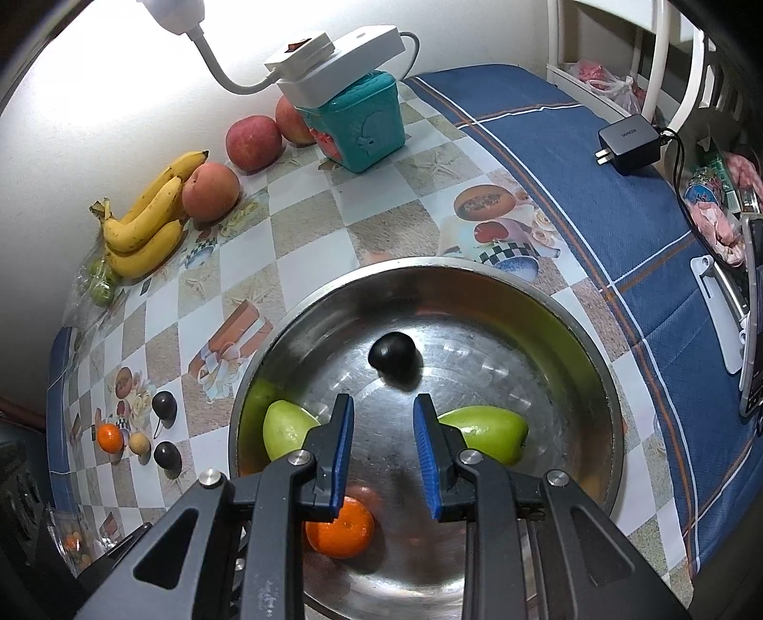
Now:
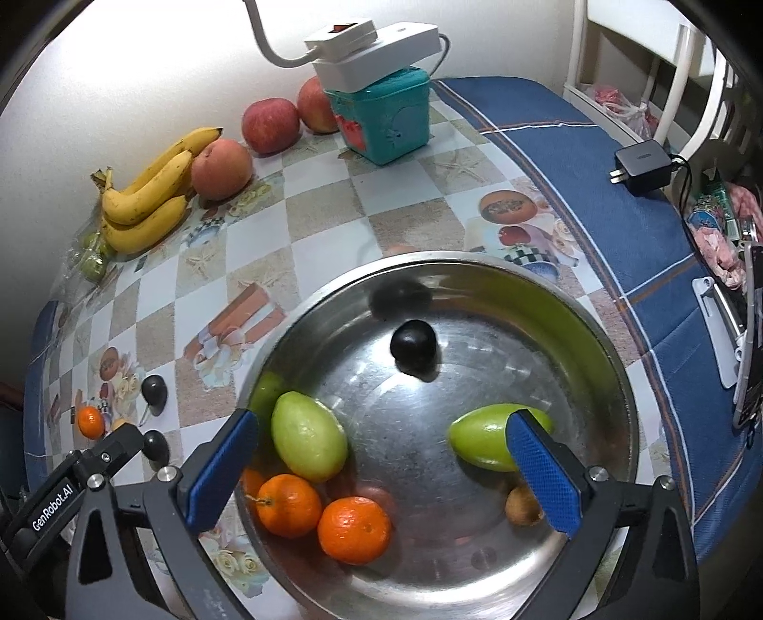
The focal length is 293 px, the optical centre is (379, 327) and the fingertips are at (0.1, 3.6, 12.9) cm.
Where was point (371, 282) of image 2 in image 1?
[345, 294]
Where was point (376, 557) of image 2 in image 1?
[358, 552]
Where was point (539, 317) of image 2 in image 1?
[513, 316]
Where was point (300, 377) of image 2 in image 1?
[289, 386]
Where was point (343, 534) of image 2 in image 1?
[325, 530]
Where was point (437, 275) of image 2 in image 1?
[408, 282]
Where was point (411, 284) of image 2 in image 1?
[385, 293]
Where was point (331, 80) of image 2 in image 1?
[295, 98]
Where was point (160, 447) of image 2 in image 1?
[172, 456]
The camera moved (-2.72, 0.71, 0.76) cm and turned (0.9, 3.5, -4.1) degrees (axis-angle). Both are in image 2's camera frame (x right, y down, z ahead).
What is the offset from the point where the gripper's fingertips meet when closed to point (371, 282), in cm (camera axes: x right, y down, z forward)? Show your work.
Match in image 1: (345, 294)
Lens distortion: small
Corrected for the turn = (345, 294) rotated by (-0.9, -3.5, 4.1) degrees = (329, 295)
Parallax in x = 329 − 371 = -42 px
Pixels from centre = 329 − 379 = -50 px
Depth = (focal length × move right − pixels from centre × move ahead) / parallax = (293 × (-2.72) − (-50) × 0.76) / (-42) = (-796.96 − (-38)) / (-42) = -758.96 / (-42) = 18.1 cm
Right of the camera = (x − centre x) × depth / focal length = (371 − 379) × 18.1 / 293 = -0.5 cm
Down from the camera = (y − centre y) × depth / focal length = (282 − 327) × 18.1 / 293 = -2.8 cm
Offset = (right, down, depth) − fingertips = (-0.5, -2.8, 18.1) − (0.1, 3.6, 12.9) = (-0.6, -6.4, 5.2) cm
Is that point where the fingertips would close? no
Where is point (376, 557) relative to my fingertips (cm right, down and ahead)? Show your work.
Match in image 1: (358, 552)
Lens distortion: too large to triangulate
Depth by eye ≈ 11.8 cm
Right of the camera ≈ -0.2 cm
Down from the camera ≈ 12.0 cm
Offset = (right, down, depth) − fingertips = (-0.2, 12.0, 11.8) − (0.1, 3.6, 12.9) = (-0.3, 8.4, -1.1) cm
Is that point where the fingertips would close? no
